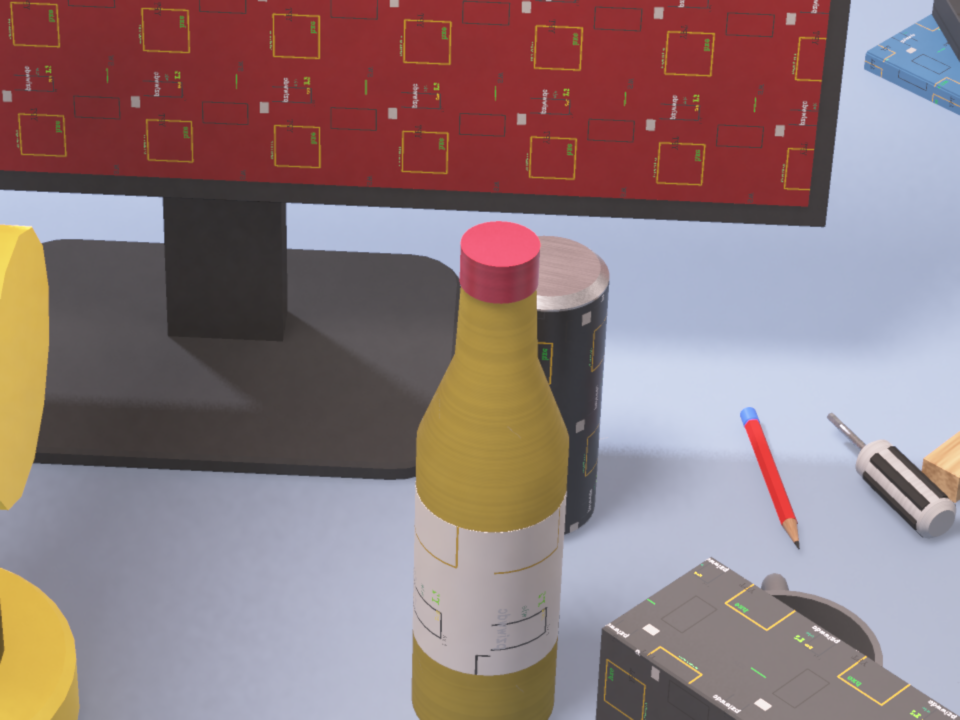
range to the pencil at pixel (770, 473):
1.44 m
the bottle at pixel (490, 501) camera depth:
1.22 m
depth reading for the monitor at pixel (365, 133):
1.42 m
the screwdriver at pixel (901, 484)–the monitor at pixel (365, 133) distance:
0.29 m
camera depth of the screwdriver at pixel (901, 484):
1.41 m
